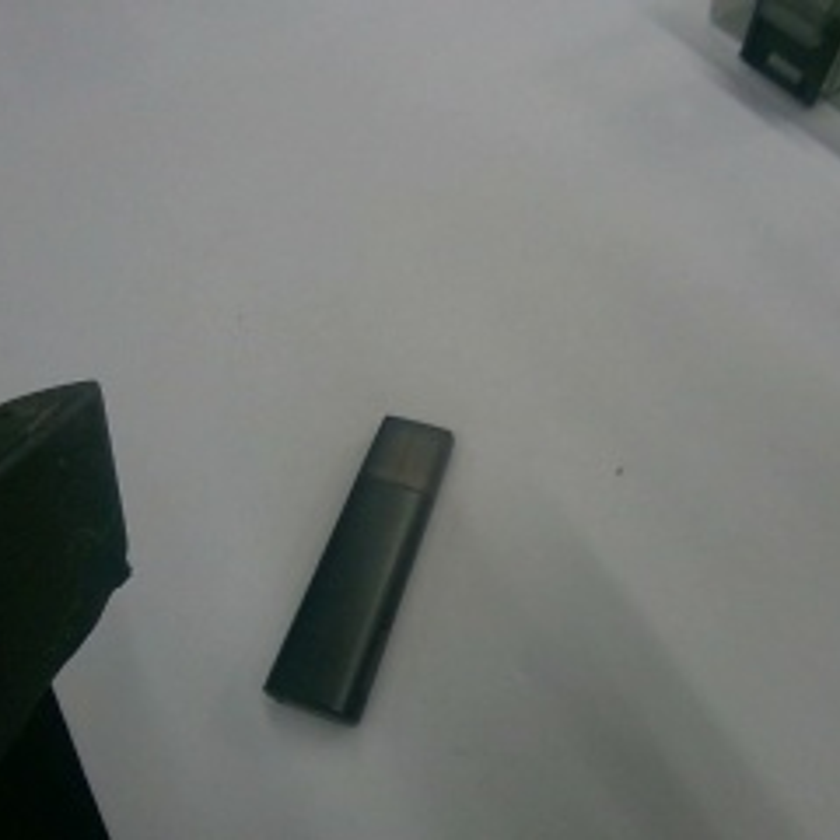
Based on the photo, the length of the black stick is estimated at 61 millimetres.
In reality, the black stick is 17 millimetres wide.
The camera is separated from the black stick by 146 millimetres.
